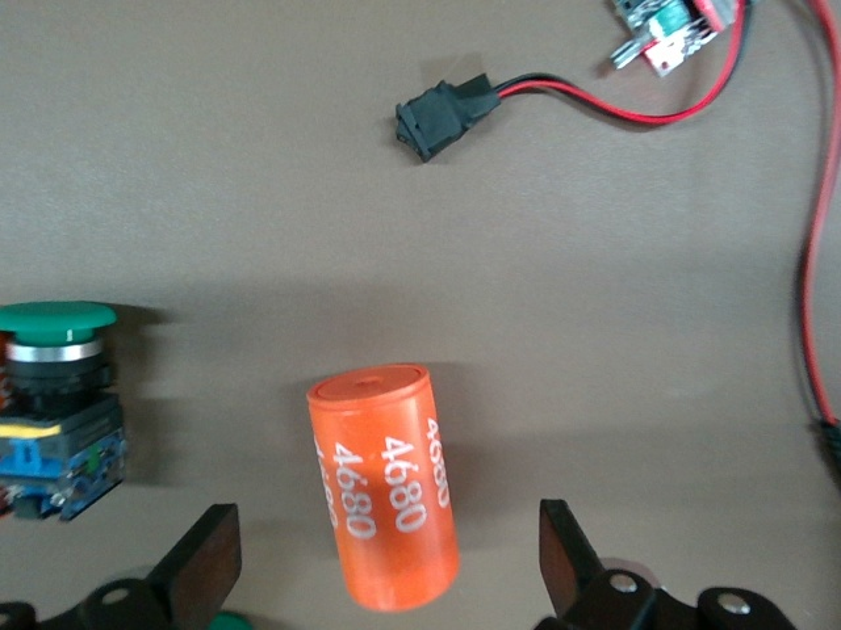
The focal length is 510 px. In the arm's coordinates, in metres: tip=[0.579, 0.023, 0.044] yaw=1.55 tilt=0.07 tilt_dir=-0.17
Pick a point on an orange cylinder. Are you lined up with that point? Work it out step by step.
Orange cylinder: pixel (385, 487)
Where the gripper would land: (395, 495)
Error right in the image ≈ -0.003 m
Error up in the image ≈ 0.003 m
Image right, in the arm's axes = (cos(yaw), sin(yaw)) = (cos(1.55), sin(1.55)) = (0.021, 1.000)
Image up, in the arm's axes = (-sin(yaw), cos(yaw)) = (-1.000, 0.021)
Move = error right * image right + error up * image up = -0.003 * (0.021, 1.000) + 0.003 * (-1.000, 0.021) = (-0.003, -0.003) m
Target = tip + move = (0.579, 0.023) + (-0.003, -0.003) = (0.576, 0.020) m
Length of the move = sqrt((-0.003)^2 + (-0.003)^2) = 0.004 m
Lined up (within 0.02 m)? 0.004 < 0.02, so yes
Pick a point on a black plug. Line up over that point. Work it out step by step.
Black plug: pixel (443, 113)
Where the gripper would land: (395, 495)
Error right in the image ≈ 0.020 m
Error up in the image ≈ 0.131 m
Image right, in the arm's axes = (cos(yaw), sin(yaw)) = (cos(1.55), sin(1.55)) = (0.021, 1.000)
Image up, in the arm's axes = (-sin(yaw), cos(yaw)) = (-1.000, 0.021)
Move = error right * image right + error up * image up = 0.020 * (0.021, 1.000) + 0.131 * (-1.000, 0.021) = (-0.131, 0.023) m
Target = tip + move = (0.579, 0.023) + (-0.131, 0.023) = (0.448, 0.046) m
Length of the move = sqrt((-0.131)^2 + 0.023^2) = 0.133 m
Lined up to begin with (within 0.02 m)? 0.133 >= 0.02, so no
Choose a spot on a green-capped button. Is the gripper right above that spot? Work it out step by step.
Green-capped button: pixel (54, 394)
Where the gripper would land: (395, 495)
Error right in the image ≈ -0.126 m
Error up in the image ≈ 0.033 m
Image right, in the arm's axes = (cos(yaw), sin(yaw)) = (cos(1.55), sin(1.55)) = (0.021, 1.000)
Image up, in the arm's axes = (-sin(yaw), cos(yaw)) = (-1.000, 0.021)
Move = error right * image right + error up * image up = -0.126 * (0.021, 1.000) + 0.033 * (-1.000, 0.021) = (-0.036, -0.125) m
Target = tip + move = (0.579, 0.023) + (-0.036, -0.125) = (0.543, -0.102) m
Length of the move = sqrt((-0.036)^2 + (-0.125)^2) = 0.130 m
Lined up (within 0.02 m)? 0.130 >= 0.02, so no
